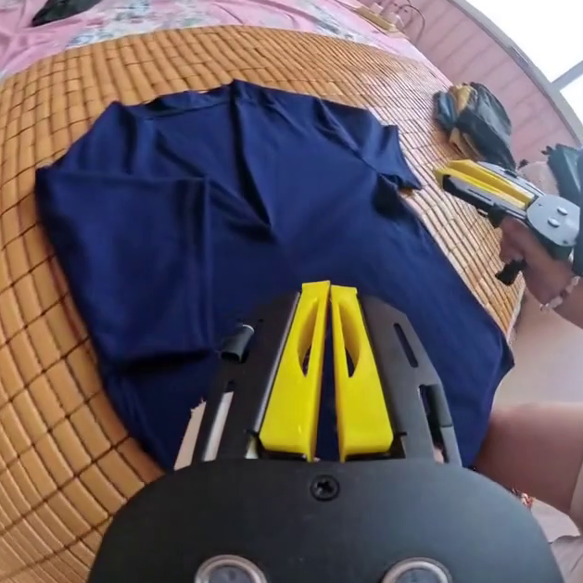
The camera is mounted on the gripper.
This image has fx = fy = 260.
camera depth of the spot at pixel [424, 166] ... 52.3 cm
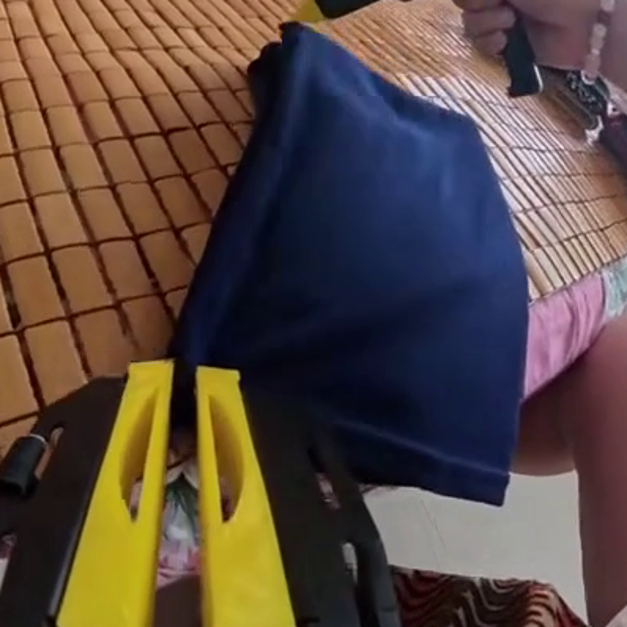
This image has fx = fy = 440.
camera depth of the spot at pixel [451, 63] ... 70.2 cm
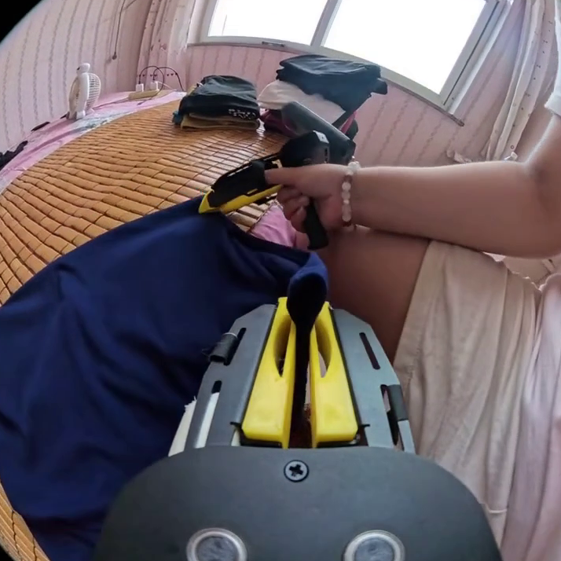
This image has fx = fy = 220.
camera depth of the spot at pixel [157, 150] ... 54.4 cm
